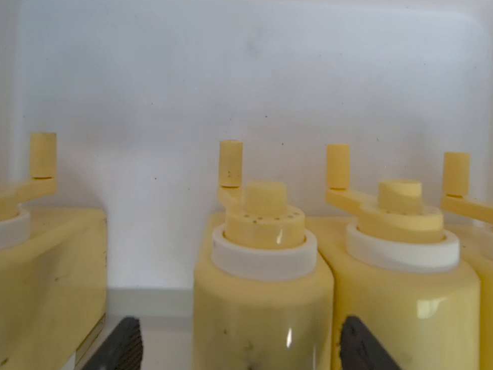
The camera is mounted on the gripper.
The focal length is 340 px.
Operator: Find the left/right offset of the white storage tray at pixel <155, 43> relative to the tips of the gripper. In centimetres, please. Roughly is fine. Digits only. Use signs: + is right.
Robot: -5
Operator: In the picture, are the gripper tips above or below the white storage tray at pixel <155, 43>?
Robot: below
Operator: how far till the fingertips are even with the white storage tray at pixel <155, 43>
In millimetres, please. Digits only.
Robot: 116
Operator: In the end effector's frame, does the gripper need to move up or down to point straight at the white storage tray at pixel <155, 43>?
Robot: up
